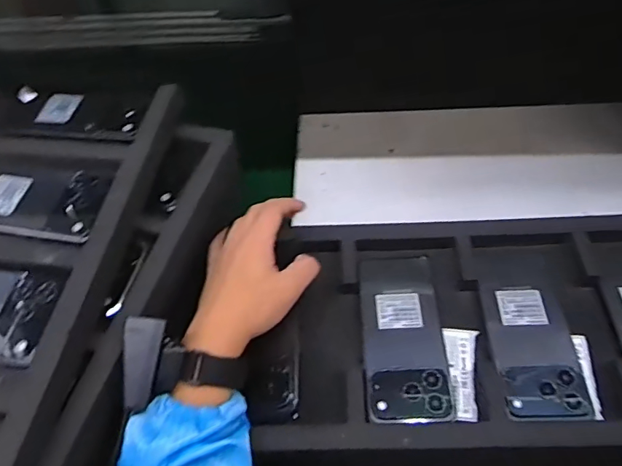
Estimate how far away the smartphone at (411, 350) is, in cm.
45.9
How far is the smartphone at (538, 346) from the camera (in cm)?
44.6
